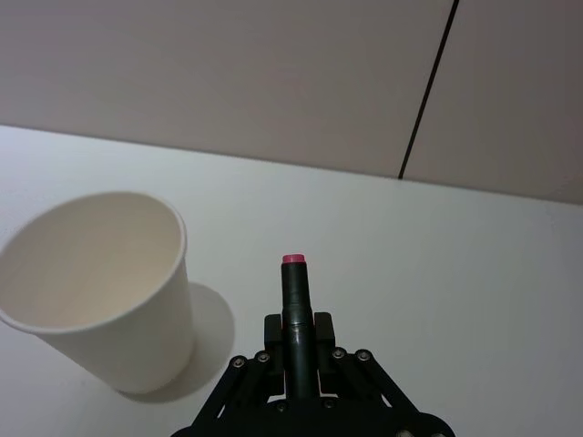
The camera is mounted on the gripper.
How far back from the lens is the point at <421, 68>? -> 12.8 inches
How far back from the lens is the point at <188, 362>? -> 10.5 inches
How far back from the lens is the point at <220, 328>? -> 11.3 inches
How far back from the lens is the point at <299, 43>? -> 12.9 inches
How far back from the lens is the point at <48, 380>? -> 10.1 inches
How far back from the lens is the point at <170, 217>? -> 8.3 inches
